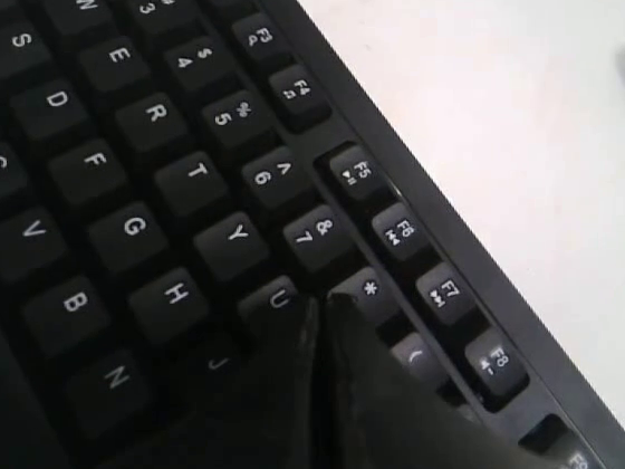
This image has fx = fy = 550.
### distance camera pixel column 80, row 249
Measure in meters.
~0.127 m

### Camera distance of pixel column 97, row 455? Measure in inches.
~4.5 in

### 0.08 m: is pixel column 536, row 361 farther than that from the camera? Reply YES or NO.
YES

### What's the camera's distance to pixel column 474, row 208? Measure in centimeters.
~17.8 cm

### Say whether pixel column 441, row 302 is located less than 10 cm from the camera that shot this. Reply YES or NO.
NO

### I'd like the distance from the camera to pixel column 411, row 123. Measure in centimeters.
~18.4 cm

